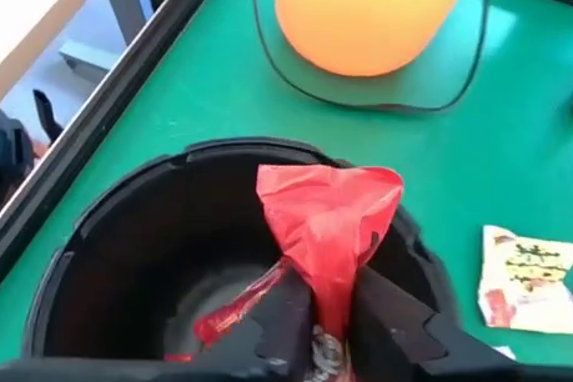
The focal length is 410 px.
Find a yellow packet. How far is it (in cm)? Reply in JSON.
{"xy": [527, 301], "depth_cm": 29.1}
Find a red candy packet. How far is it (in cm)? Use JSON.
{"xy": [330, 206], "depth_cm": 9.5}
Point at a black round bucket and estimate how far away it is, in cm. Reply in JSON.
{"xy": [169, 247], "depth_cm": 24.2}
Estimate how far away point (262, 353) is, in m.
0.061
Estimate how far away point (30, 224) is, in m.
0.297
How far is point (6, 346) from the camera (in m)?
0.273
